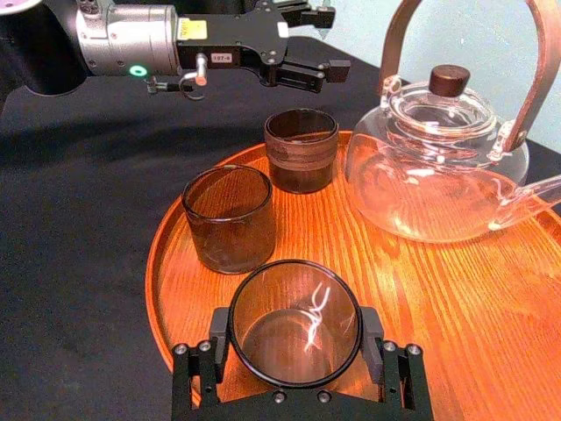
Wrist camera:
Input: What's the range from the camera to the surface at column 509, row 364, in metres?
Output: 0.208 metres
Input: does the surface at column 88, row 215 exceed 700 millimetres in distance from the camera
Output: no
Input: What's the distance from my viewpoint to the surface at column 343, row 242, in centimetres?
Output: 29.2 centimetres
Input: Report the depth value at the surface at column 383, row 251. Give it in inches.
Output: 11.1 inches
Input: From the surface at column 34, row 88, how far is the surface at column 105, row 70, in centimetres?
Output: 6.4 centimetres
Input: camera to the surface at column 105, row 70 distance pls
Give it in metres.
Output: 0.303 metres
